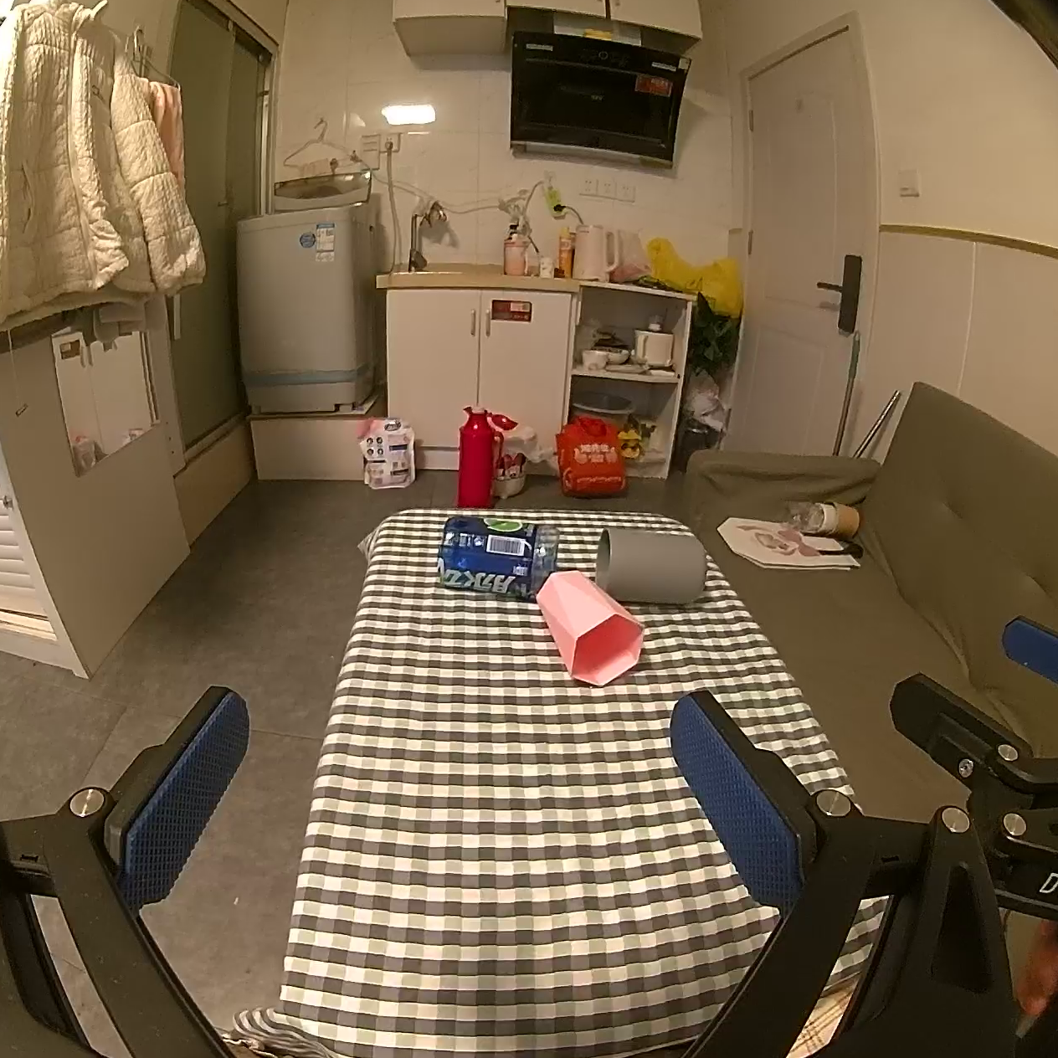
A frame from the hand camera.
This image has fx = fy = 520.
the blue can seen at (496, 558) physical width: 7.6 cm
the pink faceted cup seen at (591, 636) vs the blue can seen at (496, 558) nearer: the pink faceted cup
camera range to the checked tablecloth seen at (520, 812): 29.9 cm
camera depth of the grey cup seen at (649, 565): 46.0 cm
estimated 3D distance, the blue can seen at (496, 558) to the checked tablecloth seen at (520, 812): 23.7 cm
